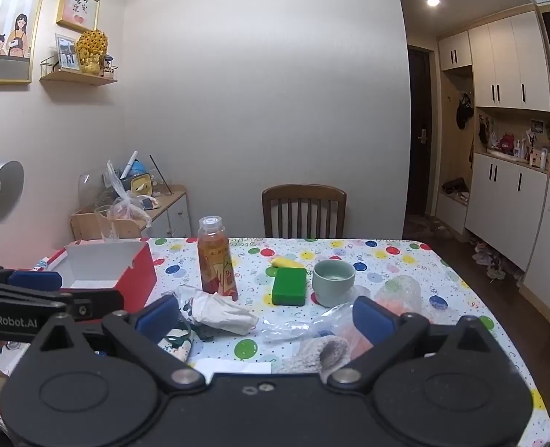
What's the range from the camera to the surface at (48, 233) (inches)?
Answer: Around 30.8 inches
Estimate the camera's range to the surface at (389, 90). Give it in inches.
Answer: Around 51.3 inches
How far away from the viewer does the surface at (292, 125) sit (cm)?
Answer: Around 139.0 centimetres
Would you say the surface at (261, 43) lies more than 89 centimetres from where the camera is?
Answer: Yes
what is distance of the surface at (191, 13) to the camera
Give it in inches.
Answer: Around 45.5 inches
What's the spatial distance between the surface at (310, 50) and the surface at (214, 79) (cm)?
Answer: Around 54.1 centimetres
